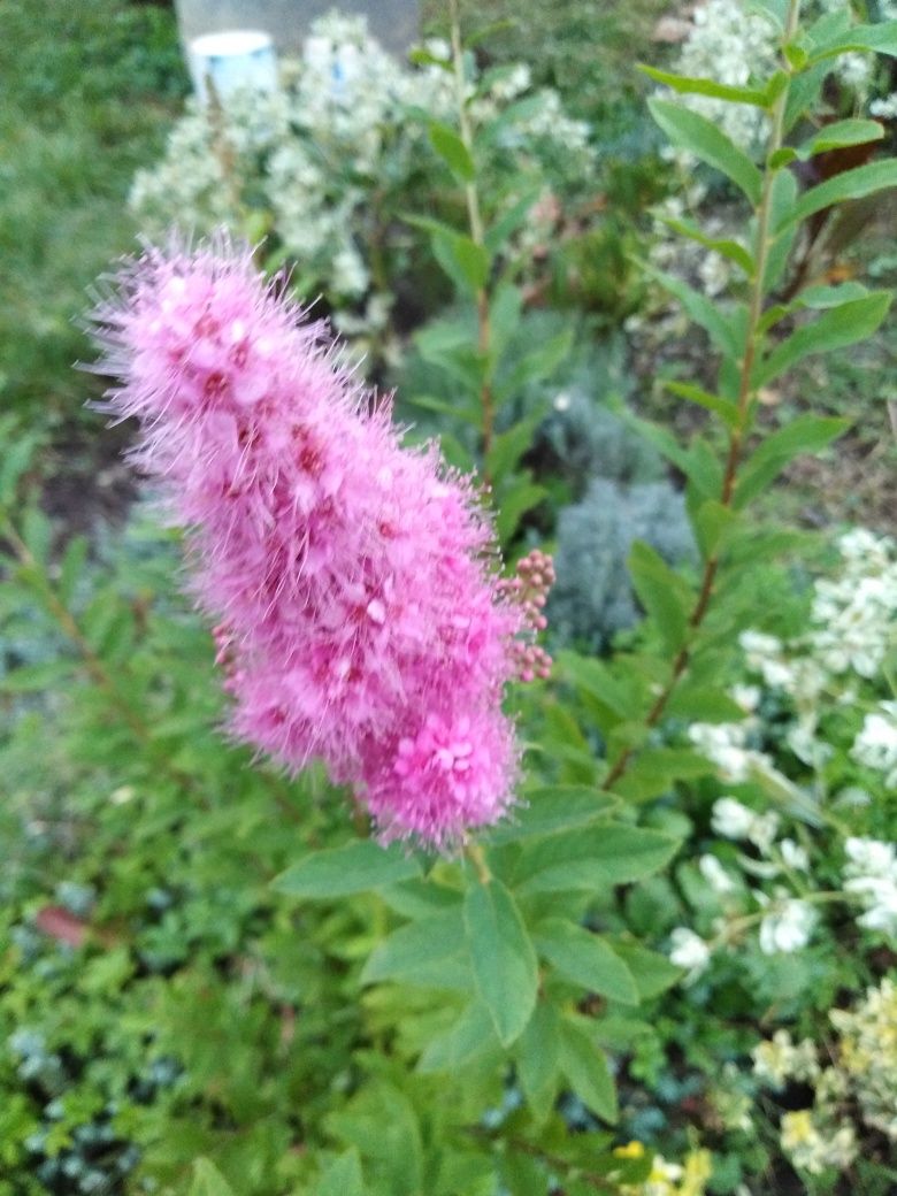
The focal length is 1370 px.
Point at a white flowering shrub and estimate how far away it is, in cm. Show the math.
Pixel: (357, 163)
Edge pixels: (130, 197), (587, 131)
Span in the image = sqrt((587 - 130)^2 + (197 - 131)^2) = 462 px
Actual span: about 75.0 cm
Depth = focal length * actual span / span in the image = 1370 * 75.0 / 462 = 222.4 cm
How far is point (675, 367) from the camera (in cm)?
222.2
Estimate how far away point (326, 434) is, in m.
0.94
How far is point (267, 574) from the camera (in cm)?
95.8
